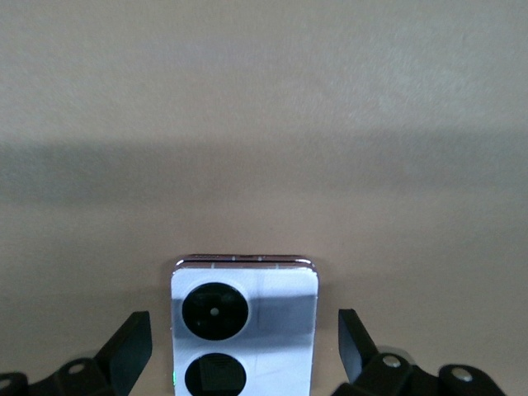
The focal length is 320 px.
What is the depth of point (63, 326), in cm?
16.7
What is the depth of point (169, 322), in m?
0.170
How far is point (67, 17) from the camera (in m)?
0.135
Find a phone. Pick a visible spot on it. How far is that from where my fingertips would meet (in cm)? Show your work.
Where the fingertips would meet: at (245, 315), depth ~ 16.4 cm
Phone: at (244, 309), depth ~ 15.2 cm
Forward = object depth - fingertip depth = 15.2 - 16.4 = -1.2 cm
Right of the fingertips ~ 0.1 cm
Down from the fingertips ~ -0.7 cm
Straight-line distance = sqrt(forward**2 + right**2 + down**2) = sqrt((-1.2)**2 + 0.1**2 + (-0.7)**2) = 1.4 cm
